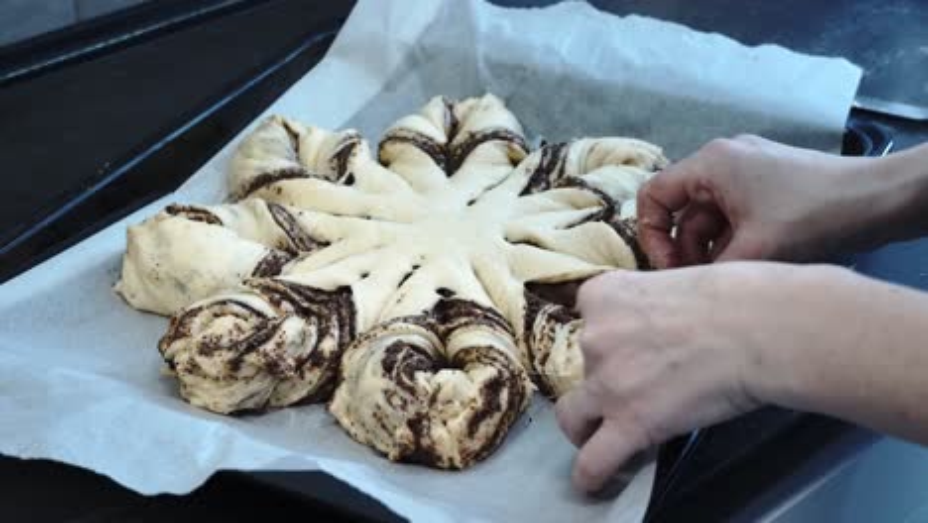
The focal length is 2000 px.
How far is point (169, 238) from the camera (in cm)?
114.8
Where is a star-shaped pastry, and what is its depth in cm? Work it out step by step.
Location: (391, 274)
Endpoints: (133, 306), (633, 230)
Size in pixels = √((633 − 133)² + (306 − 230)²) = 506 px
Real size ≈ 29.0 cm
Distance = focal length × real size / size in pixels = 2000 × 29.0 / 506 = 114.6 cm
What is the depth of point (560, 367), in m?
1.073
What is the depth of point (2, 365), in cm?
105.1
